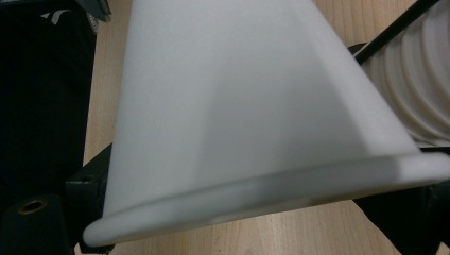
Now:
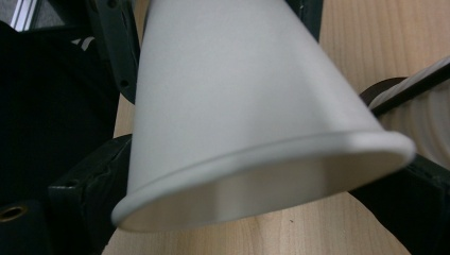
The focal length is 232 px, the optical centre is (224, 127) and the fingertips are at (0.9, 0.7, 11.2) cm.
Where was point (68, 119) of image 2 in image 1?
[42, 91]
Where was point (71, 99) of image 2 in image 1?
[44, 72]
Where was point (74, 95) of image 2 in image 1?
[47, 68]
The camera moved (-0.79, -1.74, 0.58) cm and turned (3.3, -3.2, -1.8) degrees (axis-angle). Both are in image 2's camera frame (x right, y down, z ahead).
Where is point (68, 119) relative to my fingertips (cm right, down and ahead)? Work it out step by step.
In image 1: (42, 91)
Lens distortion: small
Without the rotation = (42, 91) rotated by (-3.3, 3.2, 1.8) degrees = (64, 101)
Disparity in y = 101 - 119 = -18 px
Pixels from centre = 101 - 127 = -26 px
Depth = (focal length · move down - pixels from centre · move ahead) / disparity = (232 · (-1.74) - (-26) · 0.58) / (-18) = (-403.68 - (-15.08)) / (-18) = -388.6 / (-18) = 21.6 cm
Right of the camera ≈ -14.7 cm
Down from the camera ≈ -0.7 cm
Offset = (right, down, depth) - fingertips = (-14.7, -0.7, 21.6) - (0.9, 0.7, 11.2) = (-15.6, -1.4, 10.4) cm
If I closed now, would that point be between the fingertips? no
